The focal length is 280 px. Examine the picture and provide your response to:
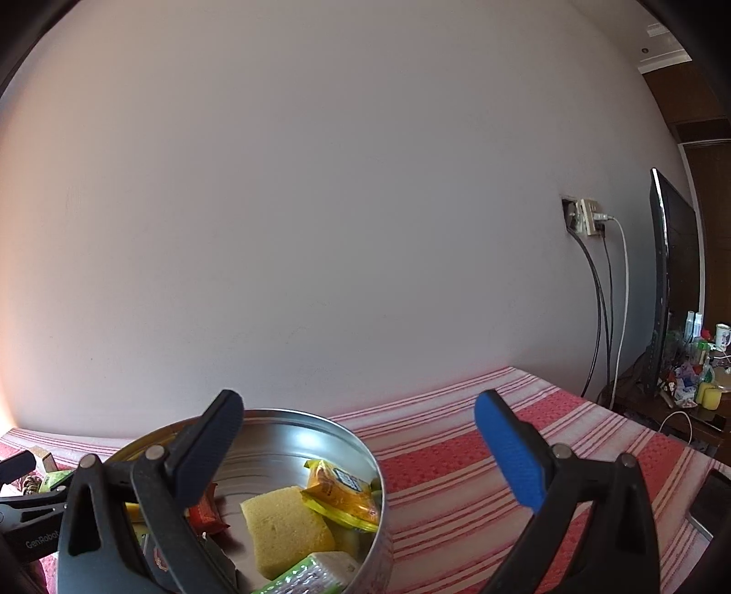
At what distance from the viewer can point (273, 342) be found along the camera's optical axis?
1.160 ft

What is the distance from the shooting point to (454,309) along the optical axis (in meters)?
0.40

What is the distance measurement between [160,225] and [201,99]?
0.21 meters

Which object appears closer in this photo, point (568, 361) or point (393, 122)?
point (393, 122)

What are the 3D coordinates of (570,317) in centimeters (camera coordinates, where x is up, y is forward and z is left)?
(-1.3, 47.1, -45.5)

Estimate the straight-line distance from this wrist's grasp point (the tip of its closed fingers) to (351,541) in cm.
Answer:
11.0

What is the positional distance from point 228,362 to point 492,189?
485 mm

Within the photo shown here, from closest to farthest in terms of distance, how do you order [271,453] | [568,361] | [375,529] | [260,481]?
[375,529], [260,481], [271,453], [568,361]

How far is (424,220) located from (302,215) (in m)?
0.17

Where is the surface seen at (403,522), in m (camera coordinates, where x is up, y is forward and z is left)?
(-0.170, 0.176, -0.036)

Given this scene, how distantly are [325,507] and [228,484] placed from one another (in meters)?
0.16

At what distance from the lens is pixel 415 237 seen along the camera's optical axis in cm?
37.7

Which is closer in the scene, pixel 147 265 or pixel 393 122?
pixel 147 265

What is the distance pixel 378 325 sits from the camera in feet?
1.25

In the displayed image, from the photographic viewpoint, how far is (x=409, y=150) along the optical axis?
1.178ft

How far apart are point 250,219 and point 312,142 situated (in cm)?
13.6

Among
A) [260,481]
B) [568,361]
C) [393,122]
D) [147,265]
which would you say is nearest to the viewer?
[260,481]

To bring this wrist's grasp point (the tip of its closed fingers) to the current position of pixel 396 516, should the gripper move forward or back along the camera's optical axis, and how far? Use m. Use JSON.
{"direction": "forward", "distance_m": 0.055}

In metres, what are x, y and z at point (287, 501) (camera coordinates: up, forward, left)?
(-0.132, 0.157, 0.049)

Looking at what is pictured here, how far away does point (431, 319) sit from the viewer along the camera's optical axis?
39.7cm

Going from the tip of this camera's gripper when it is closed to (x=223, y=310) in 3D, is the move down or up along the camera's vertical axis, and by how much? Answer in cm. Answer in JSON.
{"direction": "up", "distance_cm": 3.8}

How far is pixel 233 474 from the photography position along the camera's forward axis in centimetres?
24.7

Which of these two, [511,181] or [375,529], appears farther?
[511,181]

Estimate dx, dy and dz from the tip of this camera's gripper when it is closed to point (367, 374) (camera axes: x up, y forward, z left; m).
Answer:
(-0.053, 0.257, -0.011)

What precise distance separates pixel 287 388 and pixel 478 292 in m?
0.32

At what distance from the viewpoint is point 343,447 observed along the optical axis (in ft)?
0.77

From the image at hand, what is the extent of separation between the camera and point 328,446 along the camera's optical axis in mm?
249
